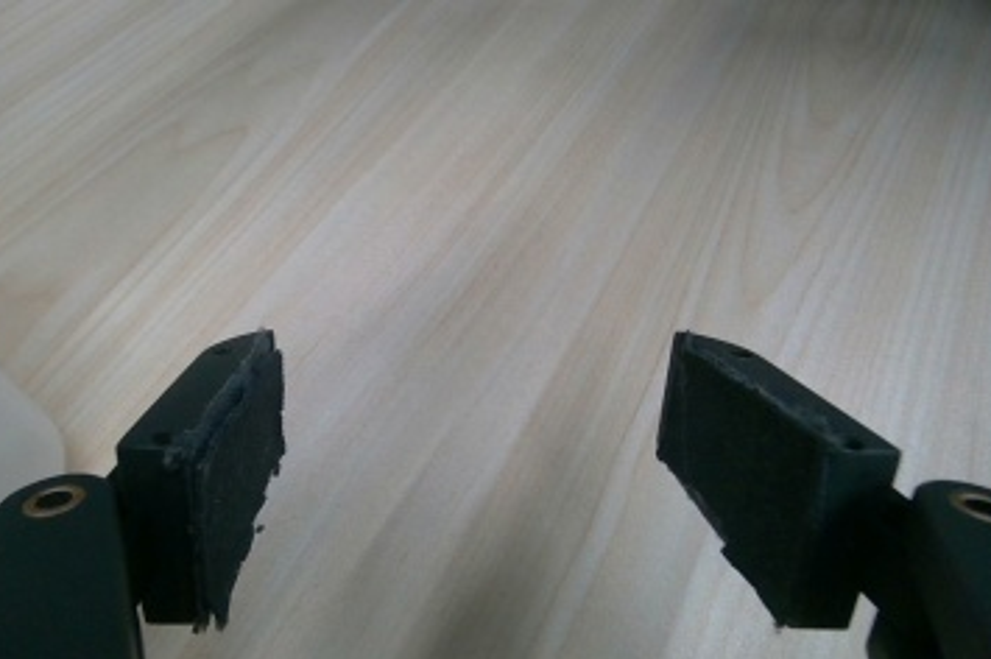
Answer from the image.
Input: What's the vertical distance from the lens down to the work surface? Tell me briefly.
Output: The lens's height over the work surface is 0.142 meters.
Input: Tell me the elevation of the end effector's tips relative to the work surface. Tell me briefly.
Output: To bring its tips level with the work surface, the hand must descend 0.039 meters.
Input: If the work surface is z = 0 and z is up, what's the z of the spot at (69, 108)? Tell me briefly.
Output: The spot at (69, 108) is 0.000 meters above the work surface.
